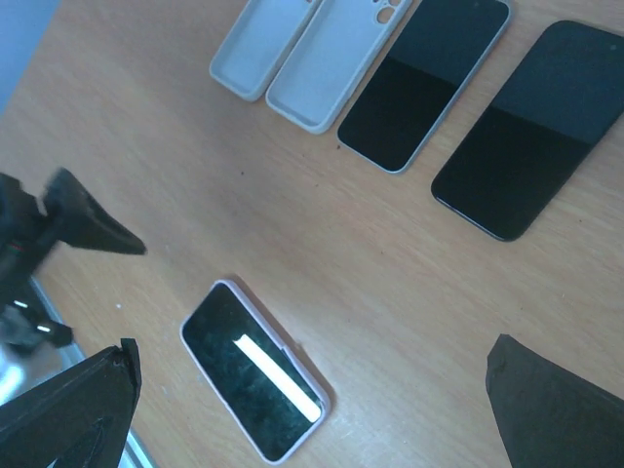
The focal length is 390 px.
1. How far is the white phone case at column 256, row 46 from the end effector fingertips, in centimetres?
36.4
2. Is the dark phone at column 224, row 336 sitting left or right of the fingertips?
left
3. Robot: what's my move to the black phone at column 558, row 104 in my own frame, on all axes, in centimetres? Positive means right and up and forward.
[16.2, 3.8, 19.3]
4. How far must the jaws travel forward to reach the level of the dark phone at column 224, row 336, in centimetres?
19.5
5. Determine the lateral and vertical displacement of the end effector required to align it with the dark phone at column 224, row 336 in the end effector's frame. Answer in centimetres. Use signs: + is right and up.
[-7.8, -16.2]
